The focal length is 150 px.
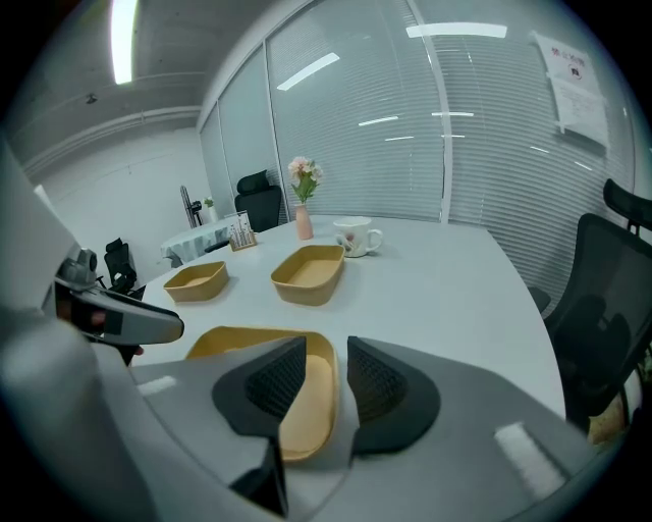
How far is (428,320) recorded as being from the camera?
18.7 cm

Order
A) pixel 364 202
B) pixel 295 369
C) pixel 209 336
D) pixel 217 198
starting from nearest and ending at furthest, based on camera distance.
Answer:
pixel 295 369 < pixel 209 336 < pixel 364 202 < pixel 217 198

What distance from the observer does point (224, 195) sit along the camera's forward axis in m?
1.953

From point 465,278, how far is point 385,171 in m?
0.640

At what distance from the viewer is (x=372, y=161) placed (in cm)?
68.3

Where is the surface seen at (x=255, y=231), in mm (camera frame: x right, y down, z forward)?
(-625, -266, 1289)

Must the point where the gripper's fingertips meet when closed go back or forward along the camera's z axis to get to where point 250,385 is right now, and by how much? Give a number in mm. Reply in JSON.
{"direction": "back", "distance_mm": 57}

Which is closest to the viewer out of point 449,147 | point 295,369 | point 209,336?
point 295,369

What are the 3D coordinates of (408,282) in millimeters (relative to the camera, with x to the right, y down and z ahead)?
(157, 40, 270)

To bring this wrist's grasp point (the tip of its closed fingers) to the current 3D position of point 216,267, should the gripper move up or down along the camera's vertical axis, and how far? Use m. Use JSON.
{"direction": "up", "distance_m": 0.037}

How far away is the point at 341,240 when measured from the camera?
377 millimetres

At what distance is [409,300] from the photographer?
23.1cm

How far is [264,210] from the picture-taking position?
121.6 cm

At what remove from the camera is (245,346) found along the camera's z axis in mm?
169

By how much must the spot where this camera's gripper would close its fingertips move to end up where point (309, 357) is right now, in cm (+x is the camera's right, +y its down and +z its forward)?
(-1.2, 6.0, 5.7)

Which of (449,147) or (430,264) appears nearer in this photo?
(430,264)

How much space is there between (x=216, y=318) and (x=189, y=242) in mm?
1294

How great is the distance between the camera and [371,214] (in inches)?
32.36

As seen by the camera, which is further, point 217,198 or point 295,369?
point 217,198

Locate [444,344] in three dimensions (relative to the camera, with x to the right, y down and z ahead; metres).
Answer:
(0.149, 0.103, 0.150)

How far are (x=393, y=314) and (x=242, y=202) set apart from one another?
4.926 feet

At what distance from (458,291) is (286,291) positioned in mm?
306

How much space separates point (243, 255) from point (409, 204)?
76.1cm

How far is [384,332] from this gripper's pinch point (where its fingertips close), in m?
0.123

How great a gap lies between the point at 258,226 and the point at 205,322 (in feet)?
3.880

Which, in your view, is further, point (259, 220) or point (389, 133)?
point (259, 220)

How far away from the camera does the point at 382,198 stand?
2.437 feet
